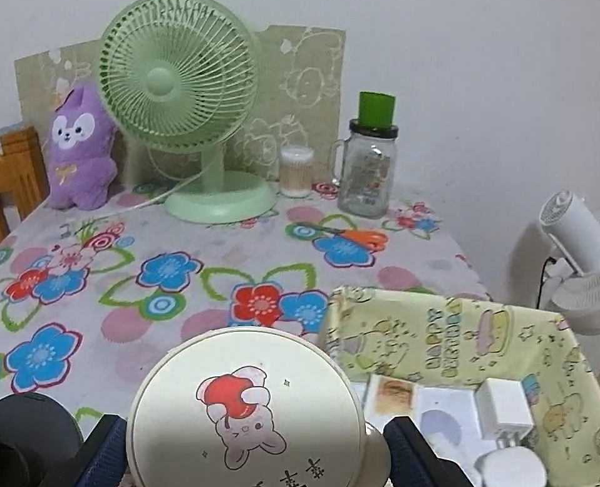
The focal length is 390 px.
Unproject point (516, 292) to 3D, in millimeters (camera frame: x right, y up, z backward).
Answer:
(541, -94, -850)

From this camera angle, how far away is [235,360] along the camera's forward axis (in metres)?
0.118

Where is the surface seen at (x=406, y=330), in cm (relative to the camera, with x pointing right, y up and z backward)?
(7.7, -5.9, -26.2)

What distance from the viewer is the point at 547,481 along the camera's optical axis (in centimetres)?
20.1

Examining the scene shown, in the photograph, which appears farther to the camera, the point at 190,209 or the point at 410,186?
the point at 410,186

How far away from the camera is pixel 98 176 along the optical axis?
0.565 meters

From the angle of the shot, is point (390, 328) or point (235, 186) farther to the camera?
point (235, 186)

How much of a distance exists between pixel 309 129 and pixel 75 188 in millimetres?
406

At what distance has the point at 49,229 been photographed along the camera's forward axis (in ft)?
1.710

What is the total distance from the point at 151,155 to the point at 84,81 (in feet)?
0.645

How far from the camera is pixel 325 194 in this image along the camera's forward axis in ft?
2.142

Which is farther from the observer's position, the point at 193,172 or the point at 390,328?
the point at 193,172

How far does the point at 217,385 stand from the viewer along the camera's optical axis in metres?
0.111

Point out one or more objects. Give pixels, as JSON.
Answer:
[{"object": "yellow basket", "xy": [591, 386]}]

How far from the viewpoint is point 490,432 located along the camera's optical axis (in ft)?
0.805

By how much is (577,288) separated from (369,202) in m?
0.454

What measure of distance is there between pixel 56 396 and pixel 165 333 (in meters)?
0.120

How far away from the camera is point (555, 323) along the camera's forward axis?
0.832 ft
